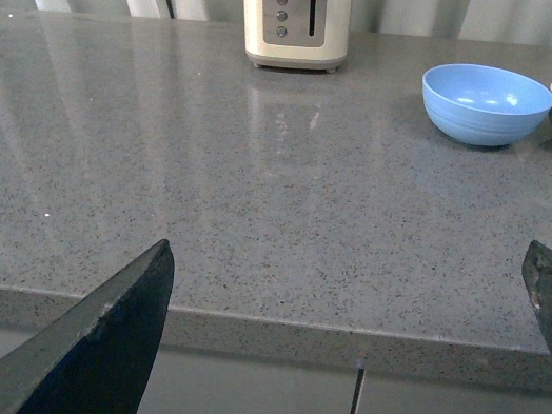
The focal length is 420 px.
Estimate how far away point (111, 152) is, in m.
0.414
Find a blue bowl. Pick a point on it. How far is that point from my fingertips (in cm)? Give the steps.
Where the fingertips would meet: pixel (342, 256), depth: about 10.2 cm
Blue bowl: pixel (481, 93), depth: about 49.9 cm
Forward = object depth - fingertip depth = 49.9 - 10.2 = 39.7 cm
Right of the fingertips: about 20.1 cm
Down from the fingertips: about -11.0 cm
Distance = sqrt(forward^2 + right^2 + down^2) = sqrt(39.7^2 + 20.1^2 + (-11.0)^2) = 45.8 cm
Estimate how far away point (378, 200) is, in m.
0.358
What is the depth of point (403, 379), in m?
0.265
